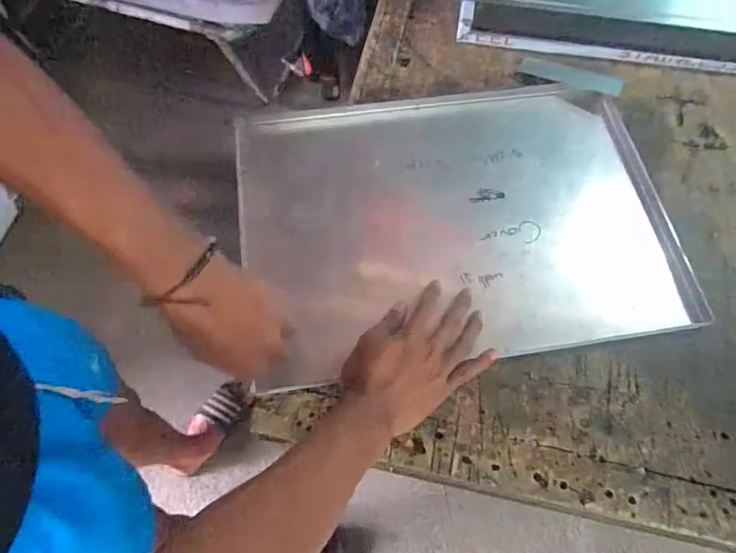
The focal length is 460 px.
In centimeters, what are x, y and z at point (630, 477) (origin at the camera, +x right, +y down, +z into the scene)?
(25.6, 19.6, 45.1)

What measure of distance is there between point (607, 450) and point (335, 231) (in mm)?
370

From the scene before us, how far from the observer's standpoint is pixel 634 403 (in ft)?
1.568

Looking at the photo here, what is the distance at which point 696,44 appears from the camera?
65.5 centimetres

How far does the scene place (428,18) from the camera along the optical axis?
2.288 feet

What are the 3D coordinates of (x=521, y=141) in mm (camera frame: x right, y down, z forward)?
(201, -177, 605)

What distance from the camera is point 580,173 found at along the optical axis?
0.588 meters

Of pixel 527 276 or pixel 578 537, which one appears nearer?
pixel 527 276

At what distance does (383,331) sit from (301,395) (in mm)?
110

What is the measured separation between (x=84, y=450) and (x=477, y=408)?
0.427 meters

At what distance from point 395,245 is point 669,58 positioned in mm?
493

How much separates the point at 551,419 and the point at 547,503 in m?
0.078

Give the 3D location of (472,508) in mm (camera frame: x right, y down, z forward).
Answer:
(258, 573, 1145)

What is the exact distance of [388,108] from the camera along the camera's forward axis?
61.6 centimetres

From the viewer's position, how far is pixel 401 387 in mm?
436

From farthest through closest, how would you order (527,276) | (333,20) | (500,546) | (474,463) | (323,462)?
1. (333,20)
2. (500,546)
3. (527,276)
4. (474,463)
5. (323,462)

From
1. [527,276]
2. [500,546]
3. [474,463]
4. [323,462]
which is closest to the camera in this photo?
[323,462]

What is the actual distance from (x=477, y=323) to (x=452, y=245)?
3.96 inches

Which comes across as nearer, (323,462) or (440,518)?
(323,462)

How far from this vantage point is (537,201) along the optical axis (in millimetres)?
571

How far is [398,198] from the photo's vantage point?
565 millimetres

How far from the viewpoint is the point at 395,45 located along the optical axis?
0.663m

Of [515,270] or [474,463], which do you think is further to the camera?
[515,270]
